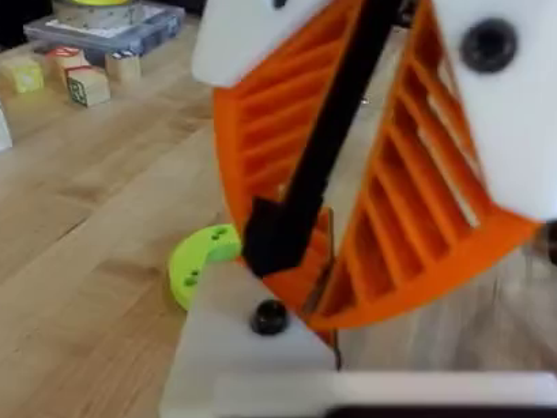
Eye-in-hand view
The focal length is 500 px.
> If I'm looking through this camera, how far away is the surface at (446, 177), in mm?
116 millimeters
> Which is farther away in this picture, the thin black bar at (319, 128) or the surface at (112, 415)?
The surface at (112, 415)
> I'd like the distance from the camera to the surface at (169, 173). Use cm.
49.1 centimeters
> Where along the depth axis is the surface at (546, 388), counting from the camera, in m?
0.080 meters
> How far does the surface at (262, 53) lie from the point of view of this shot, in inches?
5.9 inches
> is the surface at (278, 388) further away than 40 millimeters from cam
Yes
